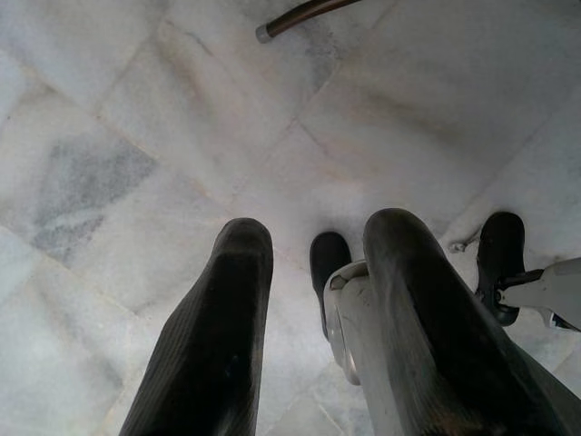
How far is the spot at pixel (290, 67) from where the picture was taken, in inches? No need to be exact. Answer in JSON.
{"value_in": 24}

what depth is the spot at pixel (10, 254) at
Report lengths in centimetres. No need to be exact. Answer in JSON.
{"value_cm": 65}

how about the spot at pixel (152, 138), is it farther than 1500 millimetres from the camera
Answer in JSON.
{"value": false}

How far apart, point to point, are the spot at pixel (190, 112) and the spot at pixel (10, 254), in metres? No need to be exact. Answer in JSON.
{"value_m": 0.41}

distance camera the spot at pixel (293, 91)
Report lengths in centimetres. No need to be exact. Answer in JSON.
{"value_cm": 62}

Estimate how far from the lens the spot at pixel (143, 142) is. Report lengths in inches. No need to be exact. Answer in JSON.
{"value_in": 25}

